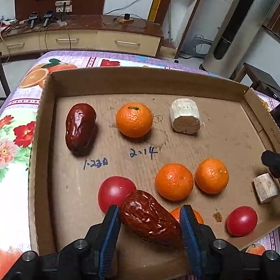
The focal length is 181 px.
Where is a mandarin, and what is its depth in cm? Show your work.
Position in the image: (134, 120)
Edges: (115, 120), (153, 120)
Apparent size = 153 − 115 = 38 px
Real size ≈ 3.6 cm
Distance from the camera = focal length × real size / apparent size = 181 × 3.6 / 38 = 17.1 cm
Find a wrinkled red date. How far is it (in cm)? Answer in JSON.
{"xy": [150, 220], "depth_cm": 10.3}
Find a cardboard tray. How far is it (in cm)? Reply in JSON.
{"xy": [217, 144], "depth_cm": 21.1}
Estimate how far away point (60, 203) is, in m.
0.138
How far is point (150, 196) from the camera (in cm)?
11.5
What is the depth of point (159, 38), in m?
1.379
